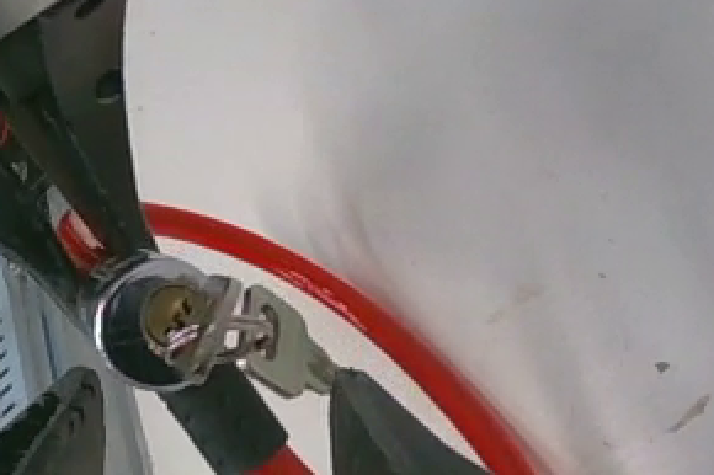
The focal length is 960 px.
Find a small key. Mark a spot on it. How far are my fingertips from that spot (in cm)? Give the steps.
Where the fingertips would meet: at (218, 389), depth ≈ 14.9 cm
Small key: at (286, 365), depth ≈ 17.3 cm
Ahead = object depth − fingertip depth = 17.3 − 14.9 = 2.4 cm
Right of the fingertips ≈ 1.2 cm
Down from the fingertips ≈ -0.1 cm
Distance = √(ahead² + right² + down²) = √(2.4² + 1.2² + (-0.1)²) = 2.7 cm
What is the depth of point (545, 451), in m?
0.314
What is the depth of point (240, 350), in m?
0.172
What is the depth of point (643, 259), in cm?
30.1
